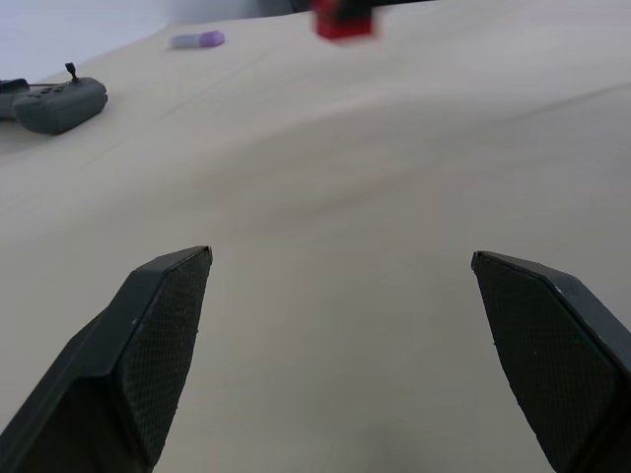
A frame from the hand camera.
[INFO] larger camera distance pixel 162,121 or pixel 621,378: Pixel 162,121
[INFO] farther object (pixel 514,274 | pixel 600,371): Pixel 514,274
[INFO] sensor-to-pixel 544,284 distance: 2.8 in
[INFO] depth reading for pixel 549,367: 2.7 in
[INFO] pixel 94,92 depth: 16.4 in
